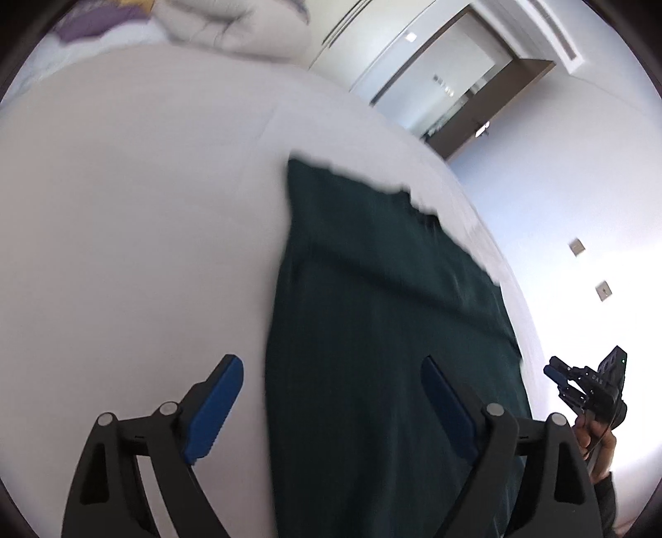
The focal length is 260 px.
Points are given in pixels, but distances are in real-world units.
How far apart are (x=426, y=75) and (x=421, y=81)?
0.358ft

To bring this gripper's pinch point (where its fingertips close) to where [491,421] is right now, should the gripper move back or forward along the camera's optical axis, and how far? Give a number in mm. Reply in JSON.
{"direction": "back", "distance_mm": 71}

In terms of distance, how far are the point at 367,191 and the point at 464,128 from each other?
2340 millimetres

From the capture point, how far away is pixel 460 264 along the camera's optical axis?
37.5 cm

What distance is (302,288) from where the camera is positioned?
206mm

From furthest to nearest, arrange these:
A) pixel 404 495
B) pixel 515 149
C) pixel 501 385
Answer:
pixel 515 149 → pixel 501 385 → pixel 404 495

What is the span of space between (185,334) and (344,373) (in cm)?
11.5

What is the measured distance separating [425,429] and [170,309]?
224 mm

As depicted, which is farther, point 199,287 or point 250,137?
point 250,137

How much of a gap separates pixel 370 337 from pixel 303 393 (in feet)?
0.266

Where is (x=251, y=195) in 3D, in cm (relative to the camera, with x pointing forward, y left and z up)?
(24.6, 8.0, 9.3)

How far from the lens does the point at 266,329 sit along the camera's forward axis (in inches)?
7.08

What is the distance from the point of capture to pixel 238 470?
111mm

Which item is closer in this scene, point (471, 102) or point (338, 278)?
point (338, 278)

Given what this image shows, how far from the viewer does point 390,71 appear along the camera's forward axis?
72.67 inches

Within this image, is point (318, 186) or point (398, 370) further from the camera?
point (318, 186)

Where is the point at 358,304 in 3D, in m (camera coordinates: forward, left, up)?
(0.225, -0.026, -0.017)

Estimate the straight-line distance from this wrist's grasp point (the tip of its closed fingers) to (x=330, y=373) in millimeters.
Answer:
51

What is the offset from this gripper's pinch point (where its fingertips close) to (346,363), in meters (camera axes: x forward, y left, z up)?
(0.055, -0.014, -0.024)

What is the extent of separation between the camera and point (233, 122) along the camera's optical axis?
0.313m

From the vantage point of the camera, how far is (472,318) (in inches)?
12.70

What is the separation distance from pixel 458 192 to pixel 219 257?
952mm

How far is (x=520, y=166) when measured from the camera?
1417mm

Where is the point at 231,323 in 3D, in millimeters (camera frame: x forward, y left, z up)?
(169, 69, -27)

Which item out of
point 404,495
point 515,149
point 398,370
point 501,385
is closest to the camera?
point 404,495

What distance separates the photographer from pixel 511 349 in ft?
1.181

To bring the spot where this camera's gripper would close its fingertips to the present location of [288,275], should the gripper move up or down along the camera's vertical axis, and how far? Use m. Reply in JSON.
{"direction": "up", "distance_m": 0.043}
